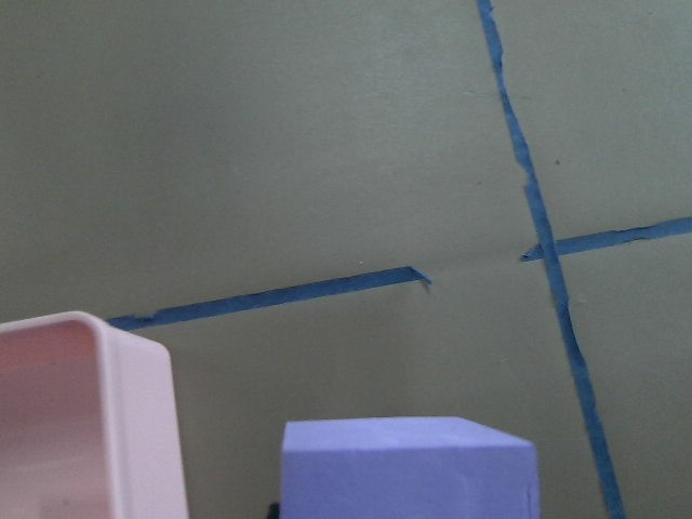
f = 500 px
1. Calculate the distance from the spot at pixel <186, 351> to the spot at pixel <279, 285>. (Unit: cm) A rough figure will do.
roughly 7 cm
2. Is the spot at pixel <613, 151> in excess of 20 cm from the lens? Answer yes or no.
yes
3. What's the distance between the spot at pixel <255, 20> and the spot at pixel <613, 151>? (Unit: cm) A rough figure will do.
roughly 27 cm
